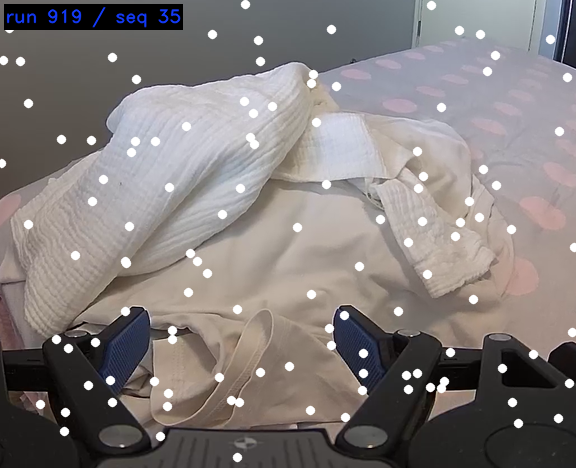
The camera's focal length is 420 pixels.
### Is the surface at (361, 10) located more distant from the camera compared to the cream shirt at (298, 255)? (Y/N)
Y

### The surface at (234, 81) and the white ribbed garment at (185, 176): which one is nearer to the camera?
white ribbed garment at (185, 176)

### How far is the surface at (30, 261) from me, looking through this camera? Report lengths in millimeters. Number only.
342

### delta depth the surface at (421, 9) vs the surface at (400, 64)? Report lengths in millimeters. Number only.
1444

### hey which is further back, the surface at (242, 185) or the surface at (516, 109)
surface at (516, 109)

